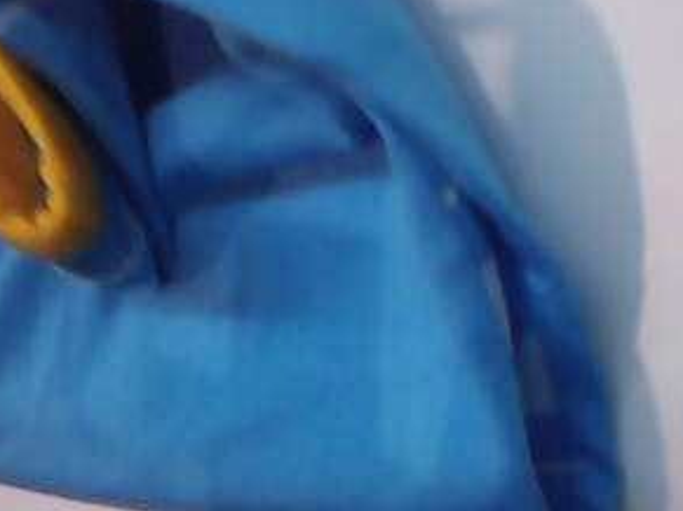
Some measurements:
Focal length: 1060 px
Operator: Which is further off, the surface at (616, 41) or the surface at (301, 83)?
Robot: the surface at (301, 83)
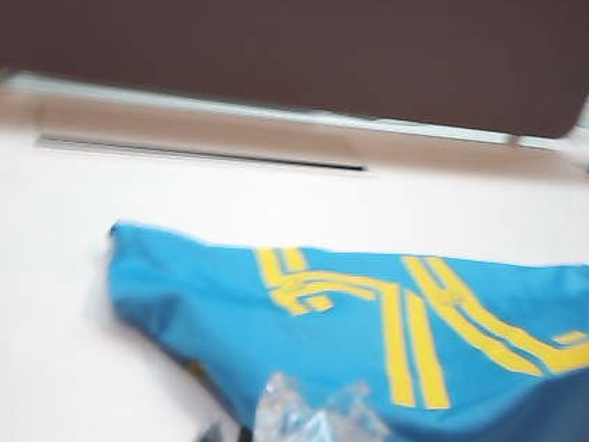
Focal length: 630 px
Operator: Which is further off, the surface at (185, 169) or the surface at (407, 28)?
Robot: the surface at (407, 28)
